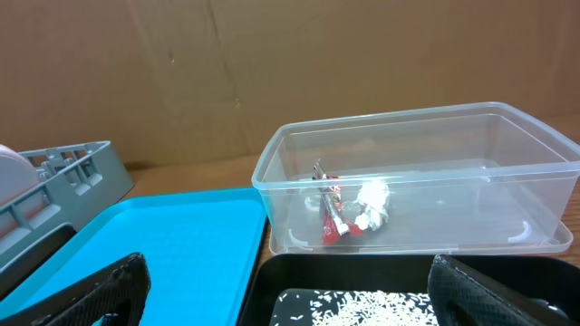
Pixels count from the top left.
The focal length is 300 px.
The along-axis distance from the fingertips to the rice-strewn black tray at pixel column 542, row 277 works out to 115 millimetres.
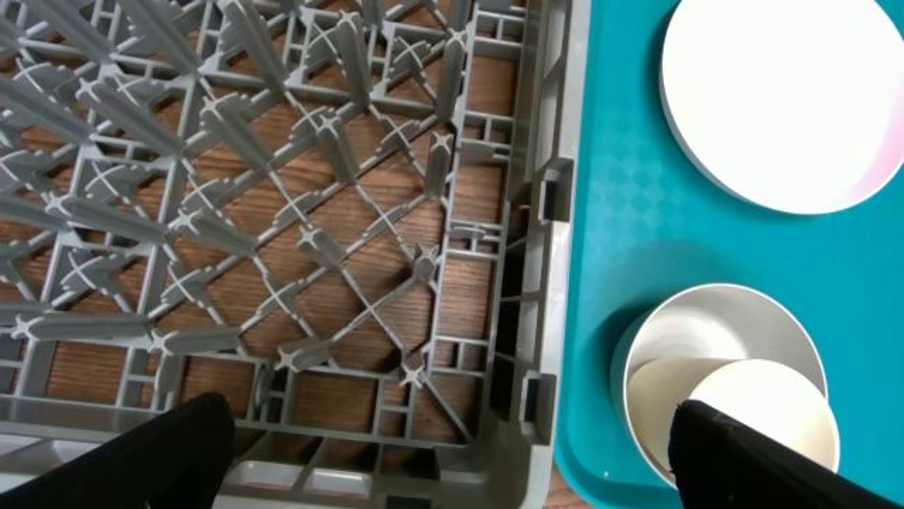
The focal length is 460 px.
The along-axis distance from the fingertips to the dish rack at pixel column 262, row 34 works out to 186 millimetres.
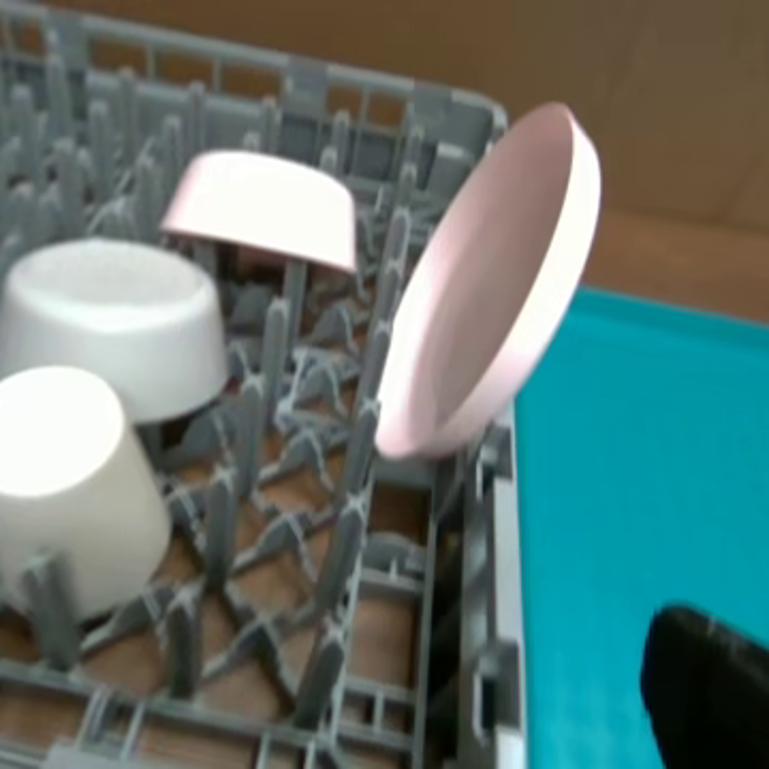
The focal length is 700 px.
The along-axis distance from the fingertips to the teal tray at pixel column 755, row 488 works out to 280 millimetres.
